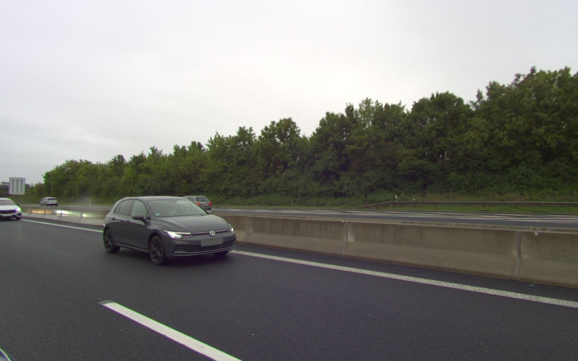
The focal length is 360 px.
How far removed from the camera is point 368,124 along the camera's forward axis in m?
42.6

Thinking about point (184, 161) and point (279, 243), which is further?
point (184, 161)

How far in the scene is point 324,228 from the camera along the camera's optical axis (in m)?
8.73

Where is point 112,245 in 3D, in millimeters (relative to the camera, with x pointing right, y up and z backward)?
(-4573, -1630, -9540)

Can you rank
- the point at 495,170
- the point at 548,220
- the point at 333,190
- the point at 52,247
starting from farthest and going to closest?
1. the point at 333,190
2. the point at 495,170
3. the point at 548,220
4. the point at 52,247

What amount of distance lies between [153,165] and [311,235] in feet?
212

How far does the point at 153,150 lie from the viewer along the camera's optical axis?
7492 centimetres

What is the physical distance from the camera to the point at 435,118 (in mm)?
40559

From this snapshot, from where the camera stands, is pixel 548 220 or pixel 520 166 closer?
pixel 548 220

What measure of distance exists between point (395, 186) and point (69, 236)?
108ft

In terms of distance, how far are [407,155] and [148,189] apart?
158 feet

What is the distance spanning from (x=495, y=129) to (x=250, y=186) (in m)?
32.1

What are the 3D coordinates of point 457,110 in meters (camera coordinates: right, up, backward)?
(18.19, 7.35, -38.63)

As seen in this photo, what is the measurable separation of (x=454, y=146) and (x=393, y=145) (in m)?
6.91

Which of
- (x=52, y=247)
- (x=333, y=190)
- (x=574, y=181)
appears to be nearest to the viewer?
(x=52, y=247)

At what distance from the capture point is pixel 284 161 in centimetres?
5192

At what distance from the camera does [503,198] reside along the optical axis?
32.3m

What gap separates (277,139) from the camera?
2223 inches

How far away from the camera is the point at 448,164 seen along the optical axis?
1436 inches

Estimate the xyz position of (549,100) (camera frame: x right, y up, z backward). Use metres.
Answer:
(23.89, 7.13, -32.49)

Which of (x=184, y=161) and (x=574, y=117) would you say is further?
(x=184, y=161)

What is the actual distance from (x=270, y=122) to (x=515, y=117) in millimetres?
32842

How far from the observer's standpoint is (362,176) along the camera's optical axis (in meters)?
43.6
